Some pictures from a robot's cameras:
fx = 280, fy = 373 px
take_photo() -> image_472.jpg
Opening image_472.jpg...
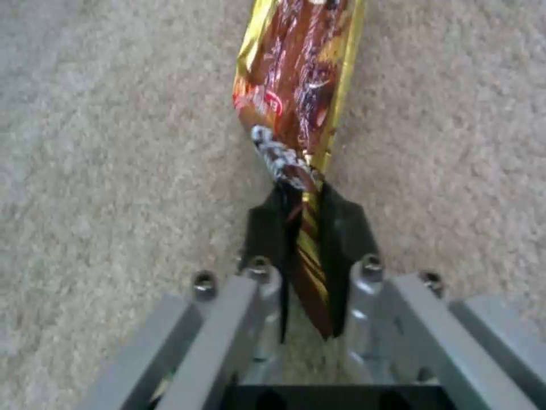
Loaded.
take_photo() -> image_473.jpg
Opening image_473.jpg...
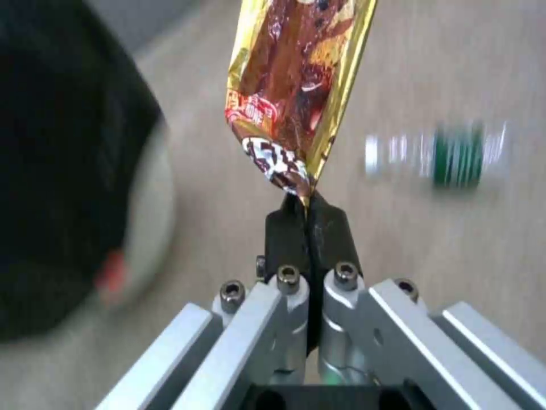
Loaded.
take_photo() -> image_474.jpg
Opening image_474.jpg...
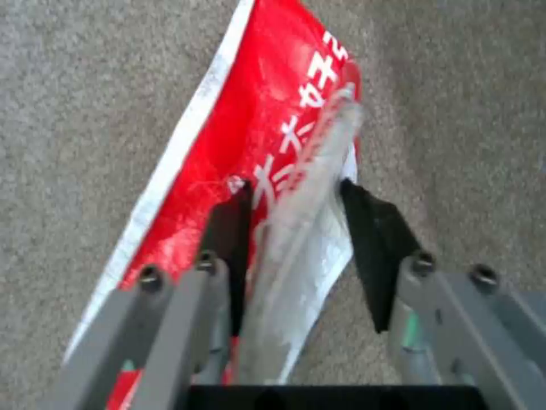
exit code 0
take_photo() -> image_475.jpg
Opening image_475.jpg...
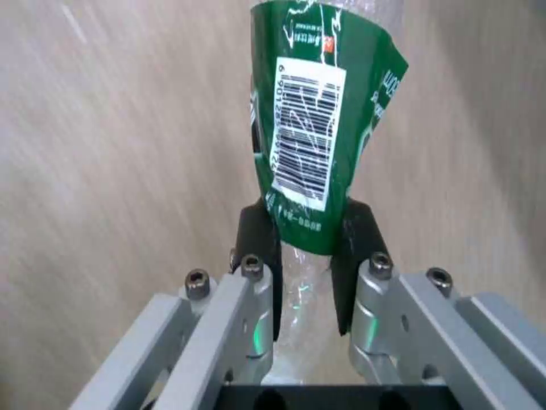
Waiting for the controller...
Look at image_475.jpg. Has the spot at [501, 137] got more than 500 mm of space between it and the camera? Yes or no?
No
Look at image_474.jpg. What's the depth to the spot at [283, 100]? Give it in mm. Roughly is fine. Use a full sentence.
Relative to the camera, the spot at [283, 100] sits at a depth of 137 mm.
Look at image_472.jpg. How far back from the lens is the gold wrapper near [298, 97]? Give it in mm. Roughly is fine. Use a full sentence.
The gold wrapper near [298, 97] sits 110 mm from the camera.
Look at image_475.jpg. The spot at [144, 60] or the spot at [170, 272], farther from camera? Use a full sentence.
Between the spot at [144, 60] and the spot at [170, 272], the greater distance from the camera belongs to the spot at [144, 60].
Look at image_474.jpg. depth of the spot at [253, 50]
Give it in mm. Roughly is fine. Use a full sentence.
The camera is separated from the spot at [253, 50] by 138 mm.
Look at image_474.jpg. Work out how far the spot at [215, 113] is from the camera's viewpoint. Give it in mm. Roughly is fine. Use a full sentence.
The distance between the lens and the spot at [215, 113] is 135 mm.
